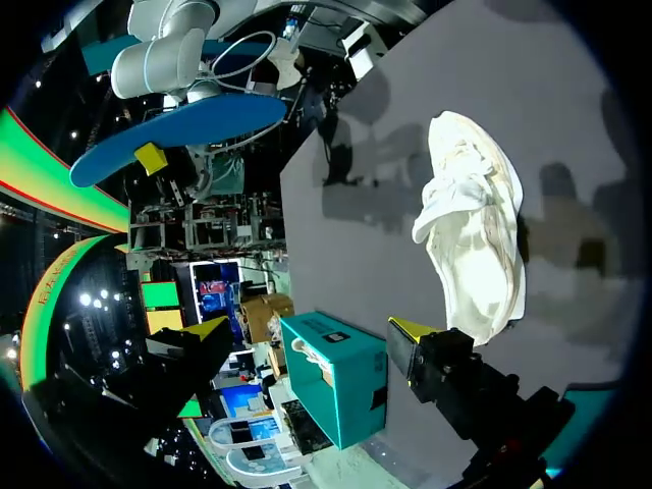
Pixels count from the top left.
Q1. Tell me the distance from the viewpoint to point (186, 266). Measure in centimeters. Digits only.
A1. 518

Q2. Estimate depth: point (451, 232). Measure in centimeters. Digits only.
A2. 21

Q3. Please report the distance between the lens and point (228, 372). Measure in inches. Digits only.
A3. 209

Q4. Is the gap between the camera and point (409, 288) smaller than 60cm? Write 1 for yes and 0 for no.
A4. 1

